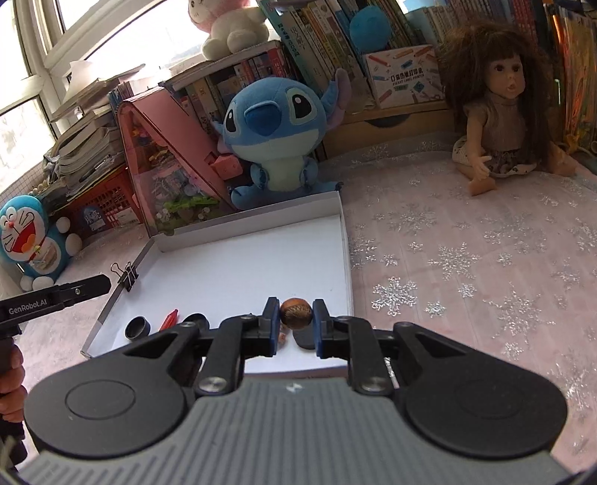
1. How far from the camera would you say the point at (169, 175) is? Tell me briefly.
Its depth is about 40.4 cm.
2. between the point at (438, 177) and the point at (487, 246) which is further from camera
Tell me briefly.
The more distant is the point at (438, 177).
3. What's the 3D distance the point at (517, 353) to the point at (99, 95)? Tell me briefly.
Roughly 76.6 cm.
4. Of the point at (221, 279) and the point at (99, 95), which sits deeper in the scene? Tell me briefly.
My answer is the point at (99, 95).
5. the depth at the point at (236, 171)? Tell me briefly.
Somewhere near 41.6 cm.
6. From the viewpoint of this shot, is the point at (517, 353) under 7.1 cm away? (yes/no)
no
